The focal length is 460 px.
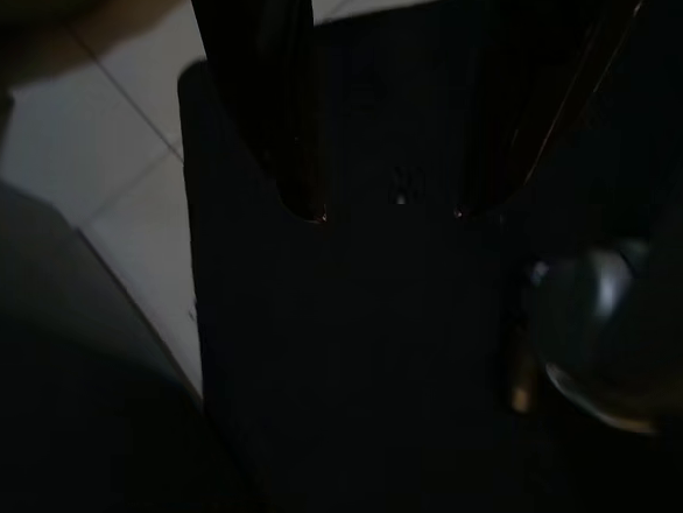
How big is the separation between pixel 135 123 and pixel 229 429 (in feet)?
1.779

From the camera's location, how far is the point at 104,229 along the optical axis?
0.751 meters

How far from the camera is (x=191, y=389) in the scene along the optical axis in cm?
63.2

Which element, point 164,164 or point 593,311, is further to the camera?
point 164,164

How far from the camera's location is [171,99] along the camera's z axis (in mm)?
813

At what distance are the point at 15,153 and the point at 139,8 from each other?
13.65 inches

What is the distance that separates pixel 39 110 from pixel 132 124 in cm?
19.4

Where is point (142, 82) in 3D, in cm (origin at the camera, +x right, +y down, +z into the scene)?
(-35.2, -30.9, 83.1)

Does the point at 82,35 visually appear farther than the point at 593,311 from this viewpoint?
Yes

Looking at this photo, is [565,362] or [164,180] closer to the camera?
[565,362]

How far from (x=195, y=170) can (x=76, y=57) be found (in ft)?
1.174

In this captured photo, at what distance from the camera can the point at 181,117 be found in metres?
0.794

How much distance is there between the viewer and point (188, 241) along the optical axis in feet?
2.348

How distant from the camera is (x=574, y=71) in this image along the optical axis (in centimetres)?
6.4

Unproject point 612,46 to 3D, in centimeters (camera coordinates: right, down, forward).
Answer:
(3.6, -2.8, 6.1)

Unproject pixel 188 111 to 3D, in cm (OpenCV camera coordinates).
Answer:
(-25.9, -24.6, 79.4)

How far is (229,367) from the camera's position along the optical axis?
2.102 feet

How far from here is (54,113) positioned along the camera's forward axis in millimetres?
844

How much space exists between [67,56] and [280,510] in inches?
34.14

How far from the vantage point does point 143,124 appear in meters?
0.806
